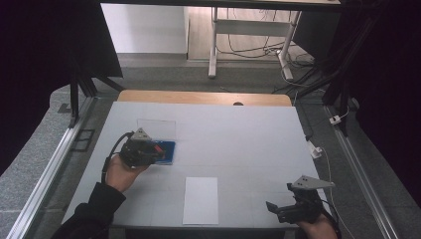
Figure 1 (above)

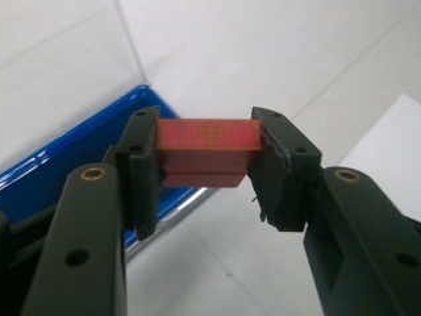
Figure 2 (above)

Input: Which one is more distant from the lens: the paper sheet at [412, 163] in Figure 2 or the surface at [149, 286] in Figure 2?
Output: The paper sheet at [412, 163] in Figure 2.
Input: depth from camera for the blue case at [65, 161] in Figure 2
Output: 16.9 centimeters.
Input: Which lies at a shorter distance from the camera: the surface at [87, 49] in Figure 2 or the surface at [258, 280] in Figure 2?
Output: The surface at [258, 280] in Figure 2.
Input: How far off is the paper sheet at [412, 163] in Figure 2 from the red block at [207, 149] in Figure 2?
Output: 18.3 centimeters.
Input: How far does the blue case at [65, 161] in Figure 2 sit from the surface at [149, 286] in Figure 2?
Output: 9.0 centimeters.
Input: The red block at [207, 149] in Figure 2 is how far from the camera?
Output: 9.6 centimeters.
